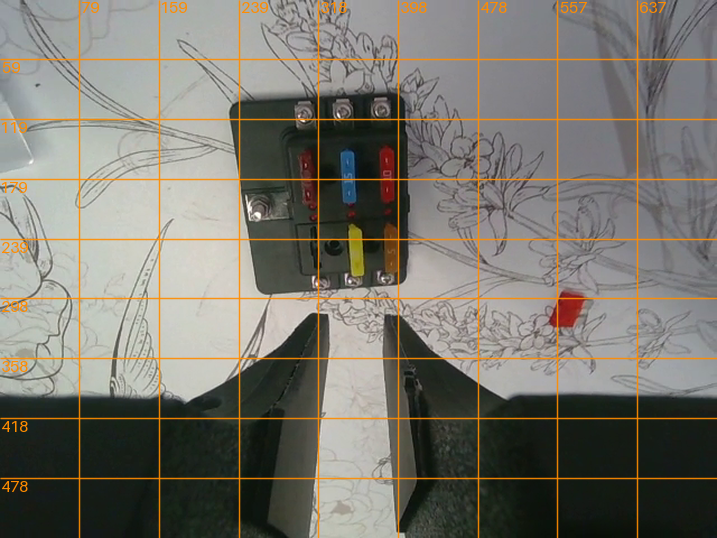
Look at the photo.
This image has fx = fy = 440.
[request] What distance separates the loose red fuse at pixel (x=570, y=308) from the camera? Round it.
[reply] About 23 centimetres from the camera.
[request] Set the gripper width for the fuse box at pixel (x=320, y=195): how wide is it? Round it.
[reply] 7 centimetres
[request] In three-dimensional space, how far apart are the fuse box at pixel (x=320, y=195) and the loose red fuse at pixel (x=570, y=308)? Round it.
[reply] The distance is about 14 centimetres.
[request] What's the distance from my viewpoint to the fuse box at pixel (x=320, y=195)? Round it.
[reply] Depth: 17 centimetres.
